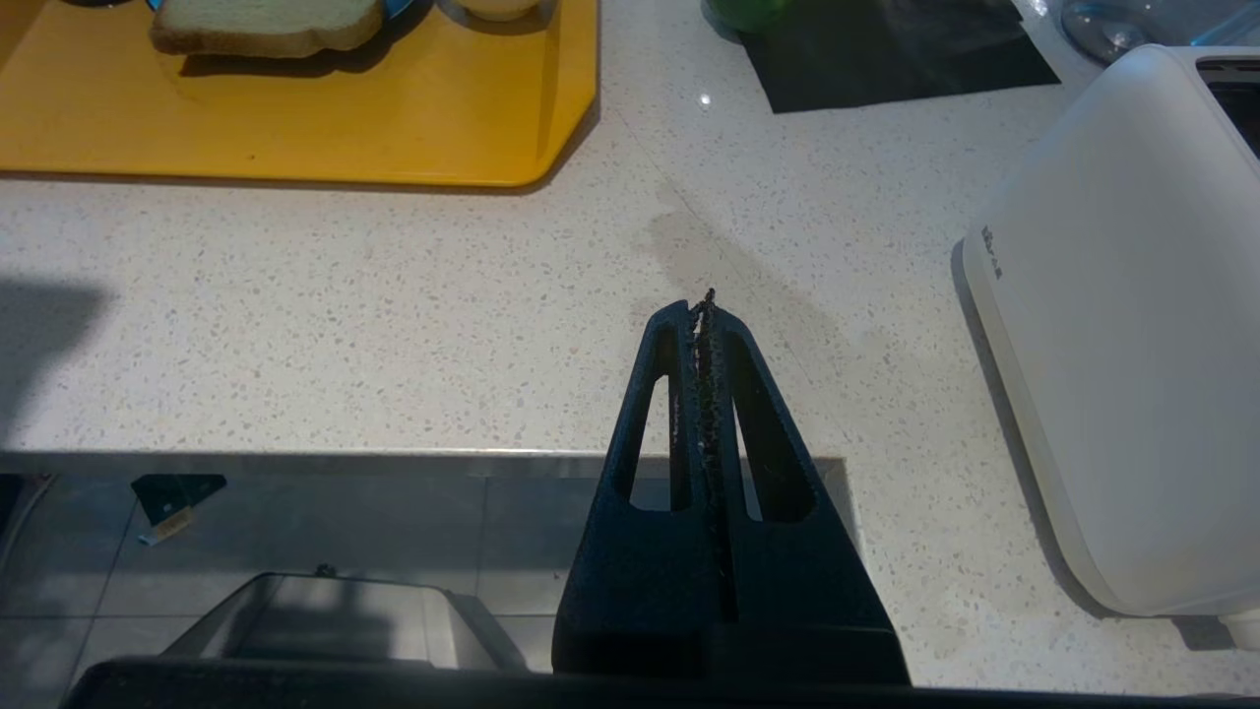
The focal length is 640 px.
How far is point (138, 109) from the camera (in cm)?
41.5
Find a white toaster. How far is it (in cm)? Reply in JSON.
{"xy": [1133, 324], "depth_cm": 26.6}
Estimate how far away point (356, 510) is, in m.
1.143
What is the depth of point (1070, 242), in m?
0.300
